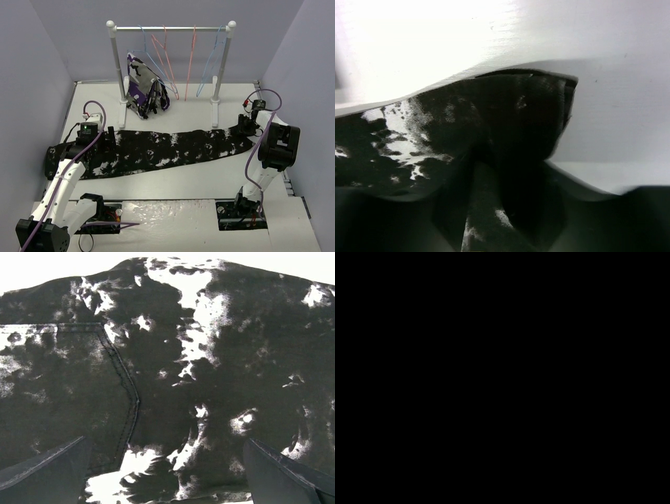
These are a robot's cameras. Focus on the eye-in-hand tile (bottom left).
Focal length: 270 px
Are the gripper and the trousers located at (233,347) aligned to within 3 centimetres? Reply YES or NO.
Answer:
NO
